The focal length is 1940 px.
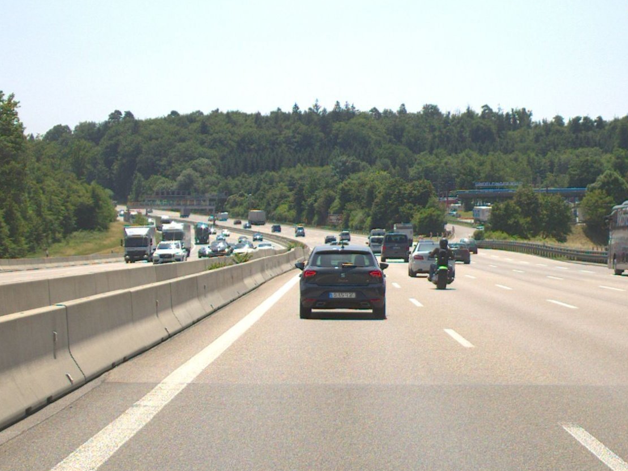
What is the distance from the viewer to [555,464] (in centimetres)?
1344

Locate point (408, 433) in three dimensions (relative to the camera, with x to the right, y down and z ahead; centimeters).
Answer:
(76, 157, 1549)

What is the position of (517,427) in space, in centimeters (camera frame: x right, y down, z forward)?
(169, 159, 1612)

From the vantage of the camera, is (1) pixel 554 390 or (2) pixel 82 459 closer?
(2) pixel 82 459

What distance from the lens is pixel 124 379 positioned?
2121 cm

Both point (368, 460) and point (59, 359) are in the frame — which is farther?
point (59, 359)

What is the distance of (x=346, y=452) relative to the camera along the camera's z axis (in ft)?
46.9

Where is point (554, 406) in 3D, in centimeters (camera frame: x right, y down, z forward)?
(226, 159, 1823)

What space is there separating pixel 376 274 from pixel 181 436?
21205 millimetres

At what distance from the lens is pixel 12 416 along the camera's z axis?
15.2 meters

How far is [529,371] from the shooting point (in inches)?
909

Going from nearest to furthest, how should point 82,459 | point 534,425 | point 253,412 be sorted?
point 82,459, point 534,425, point 253,412

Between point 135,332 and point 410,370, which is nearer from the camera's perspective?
point 410,370

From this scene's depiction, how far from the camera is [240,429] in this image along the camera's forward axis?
52.7ft

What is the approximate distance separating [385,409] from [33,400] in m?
3.31

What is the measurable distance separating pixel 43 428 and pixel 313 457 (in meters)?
3.03

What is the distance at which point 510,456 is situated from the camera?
1392 centimetres

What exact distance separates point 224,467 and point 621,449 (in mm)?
3127

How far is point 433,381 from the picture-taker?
2123 cm

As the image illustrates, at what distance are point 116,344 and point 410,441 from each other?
26.7 feet

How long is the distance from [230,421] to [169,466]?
330 cm

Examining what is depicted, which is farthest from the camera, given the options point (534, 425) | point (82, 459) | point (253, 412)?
point (253, 412)

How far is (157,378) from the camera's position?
2135 centimetres
